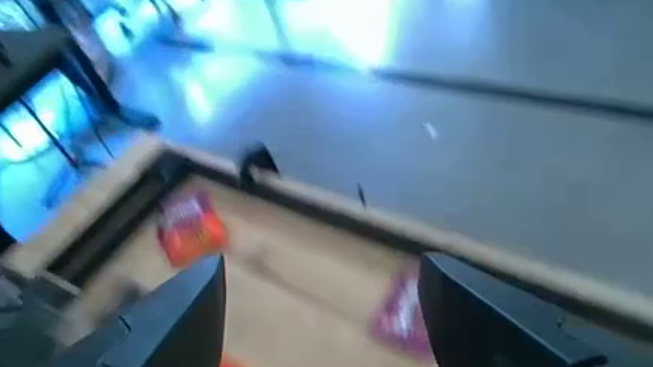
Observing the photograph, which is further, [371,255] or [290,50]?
[290,50]

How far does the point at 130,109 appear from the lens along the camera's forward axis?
2.60m

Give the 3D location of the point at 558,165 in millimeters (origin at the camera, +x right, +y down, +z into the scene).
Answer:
(775, -60, 1713)

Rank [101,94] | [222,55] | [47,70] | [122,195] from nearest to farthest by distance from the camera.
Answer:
[122,195] < [47,70] < [101,94] < [222,55]

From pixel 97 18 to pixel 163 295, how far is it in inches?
149.16

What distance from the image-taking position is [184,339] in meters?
0.07

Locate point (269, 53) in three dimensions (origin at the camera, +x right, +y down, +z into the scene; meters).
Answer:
(-0.326, -0.725, 2.745)

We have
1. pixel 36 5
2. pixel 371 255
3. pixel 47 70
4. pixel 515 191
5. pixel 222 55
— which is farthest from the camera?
pixel 222 55

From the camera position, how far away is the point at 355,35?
8.689ft

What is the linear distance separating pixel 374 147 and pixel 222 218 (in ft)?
4.58

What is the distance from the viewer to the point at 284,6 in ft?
10.18

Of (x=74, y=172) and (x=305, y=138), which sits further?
(x=74, y=172)

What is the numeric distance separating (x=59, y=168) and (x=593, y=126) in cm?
240.7

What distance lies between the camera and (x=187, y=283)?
87mm

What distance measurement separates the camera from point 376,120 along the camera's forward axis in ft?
6.93

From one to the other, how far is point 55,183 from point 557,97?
2.30 meters

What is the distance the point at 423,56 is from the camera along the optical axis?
2355 millimetres

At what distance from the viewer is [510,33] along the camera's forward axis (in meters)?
2.30

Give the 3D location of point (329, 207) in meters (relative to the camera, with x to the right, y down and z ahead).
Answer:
(0.002, 0.030, 0.607)

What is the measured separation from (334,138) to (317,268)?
1.56 m

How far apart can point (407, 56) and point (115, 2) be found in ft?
7.25

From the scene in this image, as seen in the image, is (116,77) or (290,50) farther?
(116,77)

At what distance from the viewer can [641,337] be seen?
0.43m
